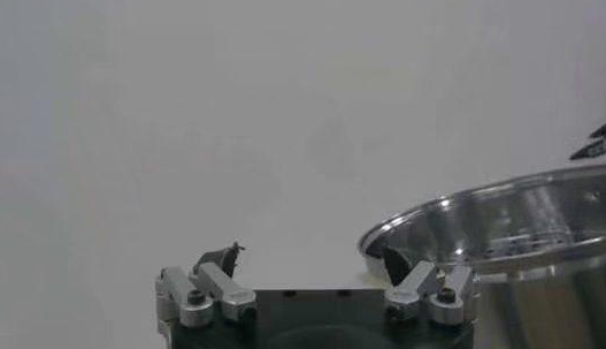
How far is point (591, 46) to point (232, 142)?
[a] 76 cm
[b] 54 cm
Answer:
a
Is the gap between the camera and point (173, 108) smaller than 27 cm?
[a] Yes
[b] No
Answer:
b
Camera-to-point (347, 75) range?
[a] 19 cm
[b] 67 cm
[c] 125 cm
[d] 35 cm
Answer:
b
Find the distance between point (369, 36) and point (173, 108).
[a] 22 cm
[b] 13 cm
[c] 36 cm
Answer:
c
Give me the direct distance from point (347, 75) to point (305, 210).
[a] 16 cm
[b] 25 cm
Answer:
b
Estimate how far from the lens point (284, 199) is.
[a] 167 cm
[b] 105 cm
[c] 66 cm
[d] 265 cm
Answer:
c
